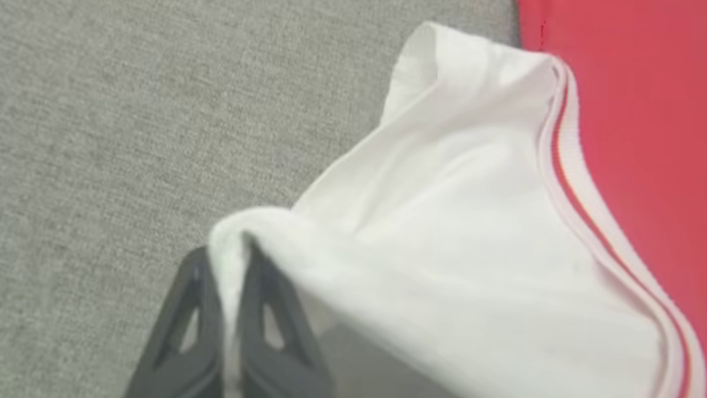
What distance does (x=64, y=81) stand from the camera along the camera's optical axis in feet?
0.61

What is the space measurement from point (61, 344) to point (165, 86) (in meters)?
0.09

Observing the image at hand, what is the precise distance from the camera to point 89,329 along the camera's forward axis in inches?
5.87

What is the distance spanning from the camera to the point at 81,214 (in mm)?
163

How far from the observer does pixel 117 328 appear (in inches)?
5.96

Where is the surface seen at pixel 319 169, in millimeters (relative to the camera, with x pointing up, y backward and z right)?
(9, -196, -11)

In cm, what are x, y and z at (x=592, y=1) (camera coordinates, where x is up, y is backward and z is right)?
(8.8, -30.6, 10.5)

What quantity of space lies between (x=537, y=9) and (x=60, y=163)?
207 millimetres

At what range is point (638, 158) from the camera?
0.25 metres

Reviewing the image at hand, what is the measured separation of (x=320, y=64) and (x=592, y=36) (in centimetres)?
13.0

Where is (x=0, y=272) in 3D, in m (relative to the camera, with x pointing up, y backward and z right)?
(-0.018, -0.149, -0.086)

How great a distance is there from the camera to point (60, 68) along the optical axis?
187mm

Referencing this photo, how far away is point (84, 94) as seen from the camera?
18.4 centimetres

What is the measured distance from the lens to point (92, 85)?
0.614 ft

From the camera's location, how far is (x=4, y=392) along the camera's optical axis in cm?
13.7

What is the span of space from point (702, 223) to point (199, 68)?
7.07 inches

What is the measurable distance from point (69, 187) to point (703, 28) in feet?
0.96
